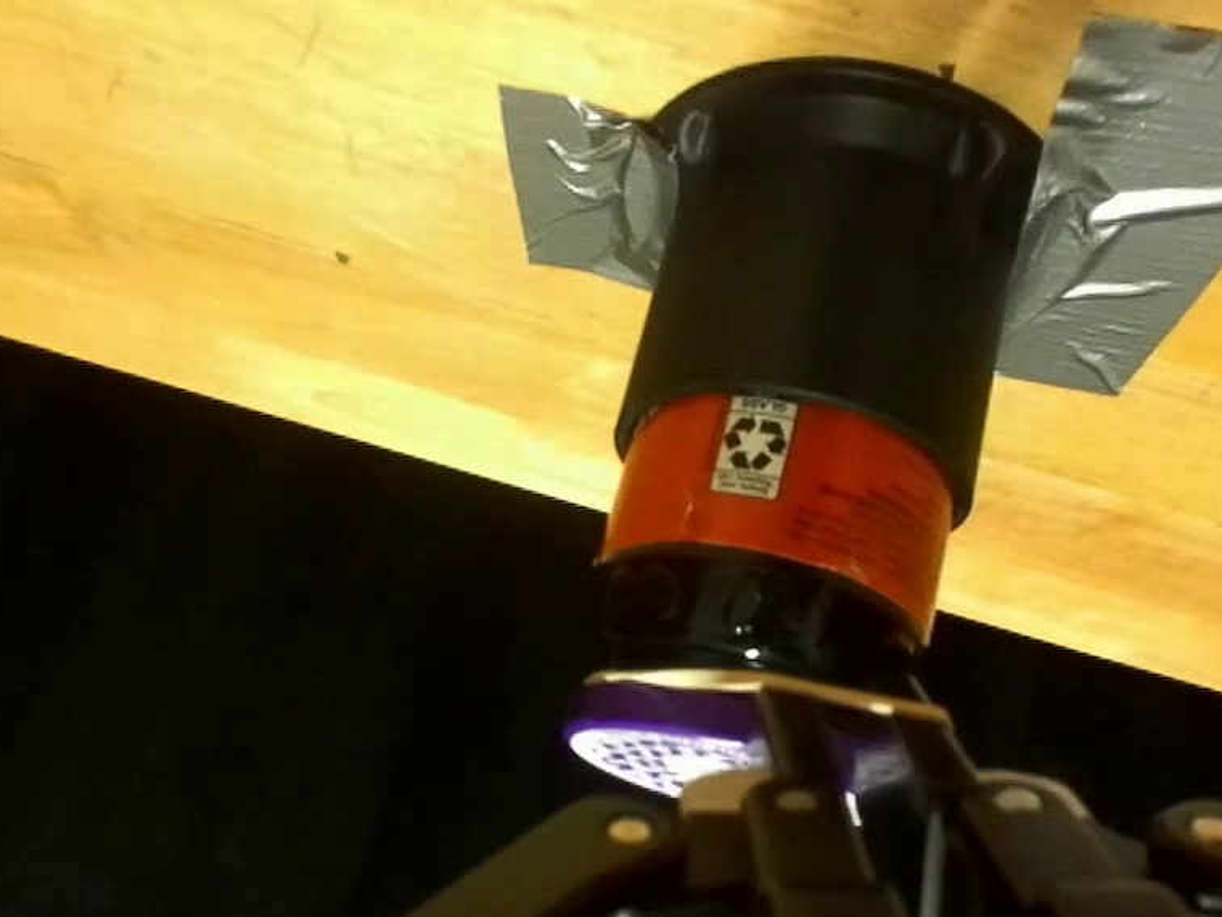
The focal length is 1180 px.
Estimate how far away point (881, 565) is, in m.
0.223
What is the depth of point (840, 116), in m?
0.234
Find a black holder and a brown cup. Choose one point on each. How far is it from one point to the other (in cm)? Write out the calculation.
Black holder: pixel (827, 274), depth ≈ 23.1 cm
Brown cup: pixel (772, 522), depth ≈ 21.9 cm
Gap across the image ≈ 5.1 cm
Depth gap = 23.1 - 21.9 = 1.2 cm
Straight-line distance = √(gap across the image² + depth gap²) = √(5.1² + 1.2²) = 5.2 cm
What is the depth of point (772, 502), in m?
0.220
